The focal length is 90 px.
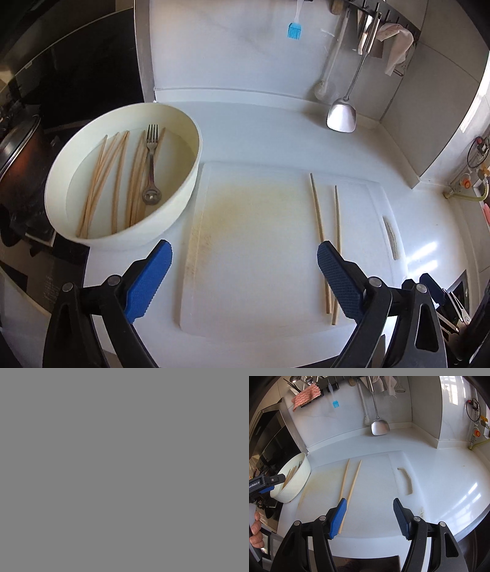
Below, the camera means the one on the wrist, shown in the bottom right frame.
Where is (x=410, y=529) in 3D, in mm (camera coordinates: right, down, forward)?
(33, 42, 64)

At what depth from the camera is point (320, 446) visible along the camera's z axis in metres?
0.540

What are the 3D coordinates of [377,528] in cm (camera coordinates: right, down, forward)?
(1.5, 10.2, 17.0)

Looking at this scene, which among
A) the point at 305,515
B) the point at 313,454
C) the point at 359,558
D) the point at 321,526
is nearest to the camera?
the point at 321,526

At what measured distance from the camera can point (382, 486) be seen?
0.773ft

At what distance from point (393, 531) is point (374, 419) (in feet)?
1.592

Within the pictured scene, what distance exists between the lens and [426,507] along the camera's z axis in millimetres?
176

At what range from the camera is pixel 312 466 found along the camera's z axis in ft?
1.318

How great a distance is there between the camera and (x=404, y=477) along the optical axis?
24.2 centimetres

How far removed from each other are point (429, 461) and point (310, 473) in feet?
1.613

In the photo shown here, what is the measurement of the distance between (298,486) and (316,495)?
0.112 m

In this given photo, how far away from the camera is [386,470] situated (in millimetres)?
269

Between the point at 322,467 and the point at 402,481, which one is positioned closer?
the point at 402,481

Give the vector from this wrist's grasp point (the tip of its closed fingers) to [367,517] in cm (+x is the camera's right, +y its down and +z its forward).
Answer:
(-0.7, 4.8, 6.1)

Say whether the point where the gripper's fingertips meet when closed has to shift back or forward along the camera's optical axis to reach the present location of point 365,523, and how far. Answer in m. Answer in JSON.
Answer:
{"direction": "forward", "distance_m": 0.054}

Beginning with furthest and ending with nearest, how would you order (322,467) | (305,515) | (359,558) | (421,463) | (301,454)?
(301,454) > (322,467) > (421,463) > (305,515) > (359,558)

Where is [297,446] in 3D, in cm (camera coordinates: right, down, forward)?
(-47.2, -20.9, 43.5)

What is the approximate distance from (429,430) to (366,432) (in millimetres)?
355

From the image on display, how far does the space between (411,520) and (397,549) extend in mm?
118

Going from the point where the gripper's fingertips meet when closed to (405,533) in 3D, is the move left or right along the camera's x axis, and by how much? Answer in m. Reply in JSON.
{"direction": "right", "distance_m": 0.029}

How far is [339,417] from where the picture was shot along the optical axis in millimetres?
431

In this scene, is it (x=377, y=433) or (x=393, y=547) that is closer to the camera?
(x=393, y=547)

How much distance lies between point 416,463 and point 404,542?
0.239m

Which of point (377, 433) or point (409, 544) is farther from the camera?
point (377, 433)

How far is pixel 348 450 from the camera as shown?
0.411 meters

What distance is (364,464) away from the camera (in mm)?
304

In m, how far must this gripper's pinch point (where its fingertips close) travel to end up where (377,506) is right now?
0.080
